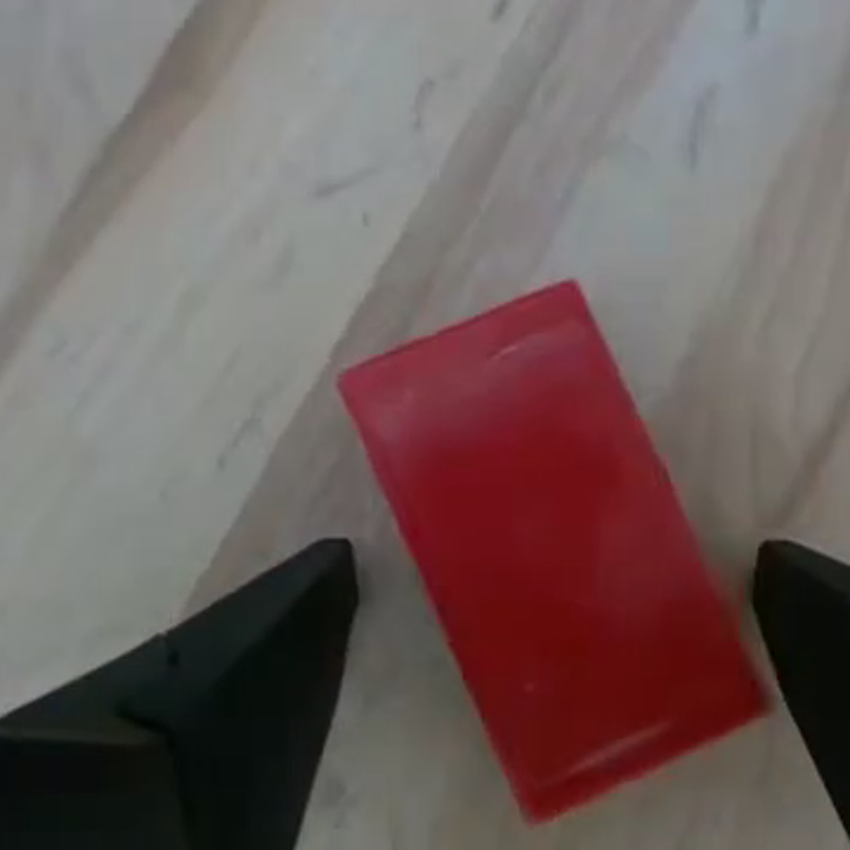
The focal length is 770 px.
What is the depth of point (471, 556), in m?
0.09
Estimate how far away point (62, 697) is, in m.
0.06
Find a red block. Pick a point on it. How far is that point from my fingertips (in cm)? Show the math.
Where the fingertips would meet: pixel (551, 566), depth ~ 11.0 cm
Red block: pixel (551, 544), depth ~ 9.4 cm
Forward = object depth - fingertip depth = 9.4 - 11.0 = -1.6 cm
Right of the fingertips ~ -0.1 cm
Down from the fingertips ~ -0.5 cm
Total distance = sqrt(forward**2 + right**2 + down**2) = sqrt((-1.6)**2 + (-0.1)**2 + (-0.5)**2) = 1.7 cm
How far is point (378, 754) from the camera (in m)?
0.11
